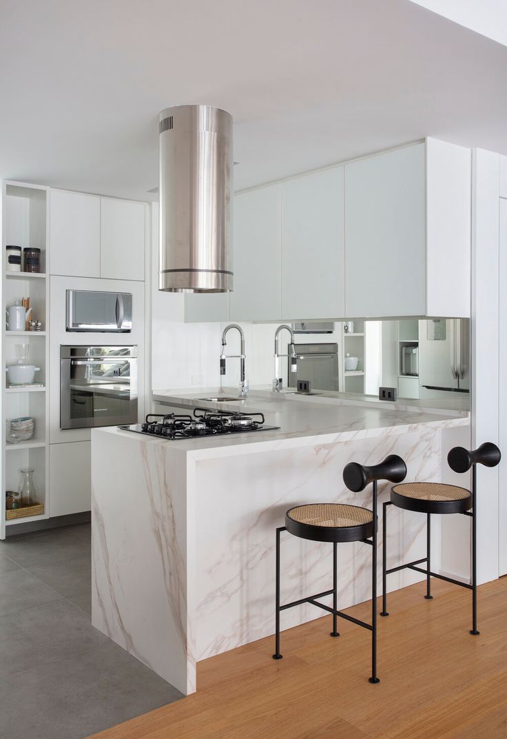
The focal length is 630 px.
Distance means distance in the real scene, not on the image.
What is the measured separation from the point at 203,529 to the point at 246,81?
6.09 ft

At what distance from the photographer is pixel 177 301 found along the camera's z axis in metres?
5.07

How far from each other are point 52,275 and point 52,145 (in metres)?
1.17

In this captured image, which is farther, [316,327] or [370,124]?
[316,327]

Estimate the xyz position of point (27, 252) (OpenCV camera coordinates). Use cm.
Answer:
(-159, -82, 446)

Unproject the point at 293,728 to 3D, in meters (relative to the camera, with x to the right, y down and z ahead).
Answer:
(0.14, 1.23, 2.17)

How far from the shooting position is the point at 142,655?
2641mm

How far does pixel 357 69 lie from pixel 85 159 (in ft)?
6.23

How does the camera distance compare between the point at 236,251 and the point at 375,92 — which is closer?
the point at 375,92

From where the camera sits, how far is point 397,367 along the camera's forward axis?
360 centimetres

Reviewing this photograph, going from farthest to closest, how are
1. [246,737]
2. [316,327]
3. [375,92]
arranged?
[316,327] → [375,92] → [246,737]

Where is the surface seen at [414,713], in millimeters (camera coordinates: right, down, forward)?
(569, 1214, 2242)

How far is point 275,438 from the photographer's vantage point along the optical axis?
262 centimetres

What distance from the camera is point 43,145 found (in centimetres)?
350

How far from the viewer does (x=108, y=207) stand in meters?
4.72

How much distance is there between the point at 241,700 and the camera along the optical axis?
92.6 inches

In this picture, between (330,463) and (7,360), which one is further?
(7,360)

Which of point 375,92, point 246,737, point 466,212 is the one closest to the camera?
point 246,737

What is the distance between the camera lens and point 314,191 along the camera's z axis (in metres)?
3.89

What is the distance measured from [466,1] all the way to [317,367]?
2.50 m

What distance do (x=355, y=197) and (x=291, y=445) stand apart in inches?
66.0

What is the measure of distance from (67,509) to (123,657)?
206cm

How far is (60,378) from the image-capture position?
14.8 ft
